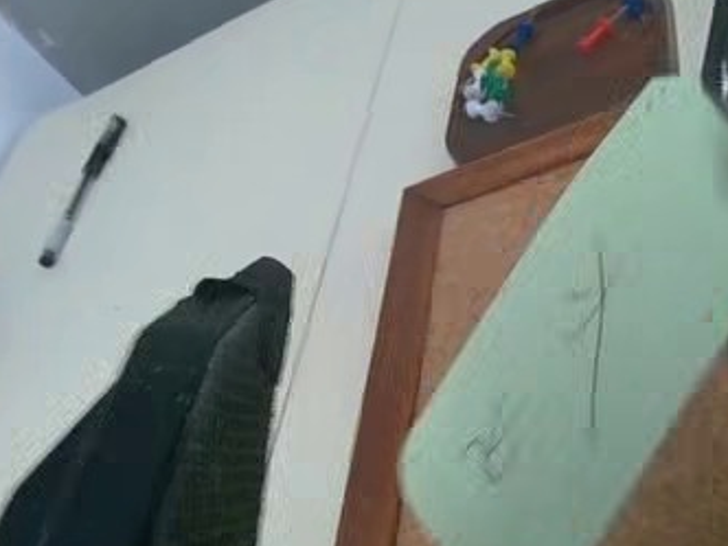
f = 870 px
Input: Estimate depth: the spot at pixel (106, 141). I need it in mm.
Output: 585 millimetres
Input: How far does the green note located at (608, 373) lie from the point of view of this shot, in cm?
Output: 9.2 centimetres
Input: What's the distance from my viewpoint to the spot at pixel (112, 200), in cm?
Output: 52.0 centimetres
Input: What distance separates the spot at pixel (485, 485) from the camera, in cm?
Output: 11.2 centimetres
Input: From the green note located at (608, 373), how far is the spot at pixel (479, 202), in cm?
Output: 19.9 centimetres
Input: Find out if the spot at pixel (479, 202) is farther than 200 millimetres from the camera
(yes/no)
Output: yes
